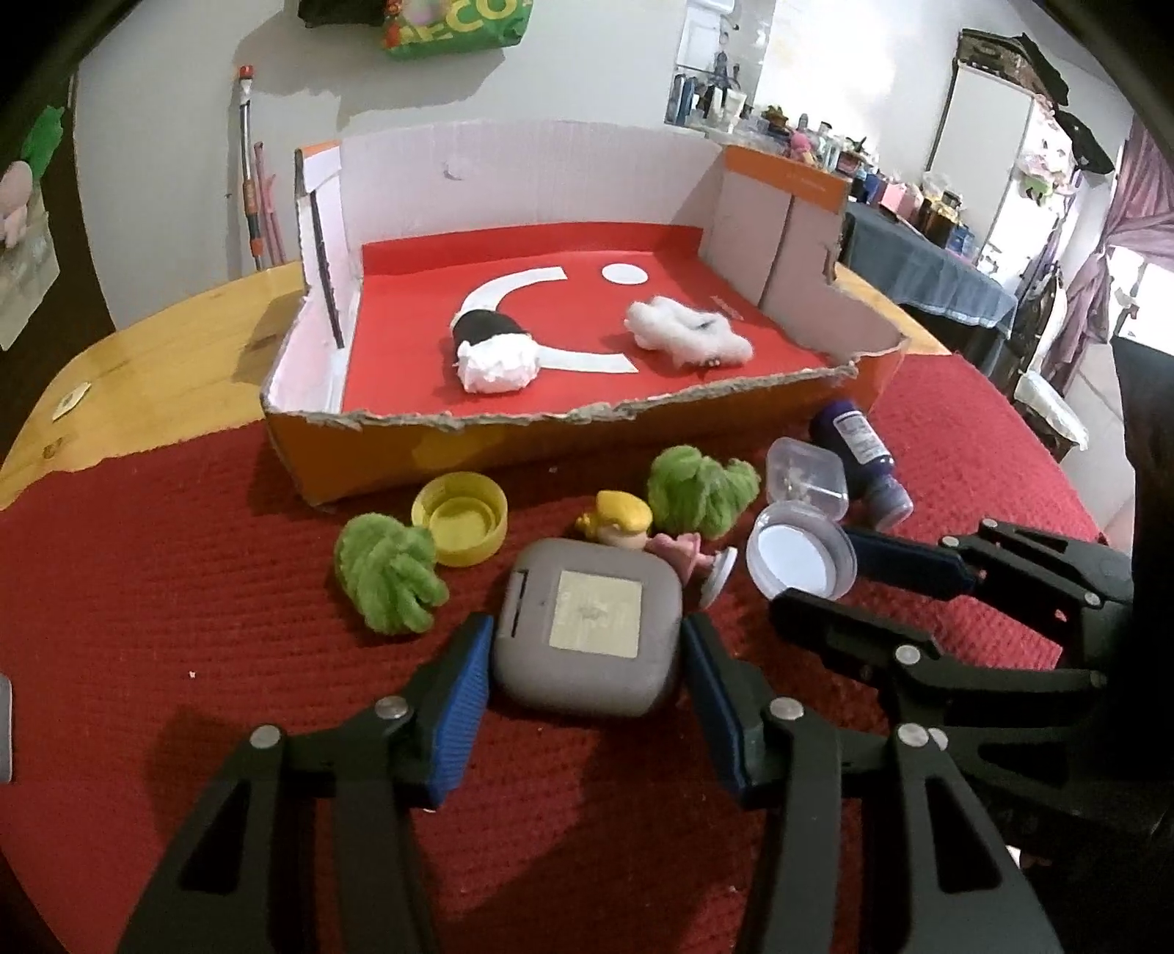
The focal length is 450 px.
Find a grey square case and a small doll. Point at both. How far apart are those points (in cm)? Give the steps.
Grey square case: at (588, 635), depth ~ 10.8 cm
Small doll: at (639, 529), depth ~ 13.1 cm
Gap across the image ~ 2.9 cm
Depth gap = 13.1 - 10.8 = 2.3 cm
Straight-line distance = sqrt(gap across the image**2 + depth gap**2) = sqrt(2.9**2 + 2.3**2) = 3.7 cm
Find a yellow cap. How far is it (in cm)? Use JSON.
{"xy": [461, 518], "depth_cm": 14.3}
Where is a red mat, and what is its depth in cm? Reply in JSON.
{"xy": [221, 624], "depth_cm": 11.0}
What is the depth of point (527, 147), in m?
0.225
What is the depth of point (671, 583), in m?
0.120
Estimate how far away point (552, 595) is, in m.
0.114
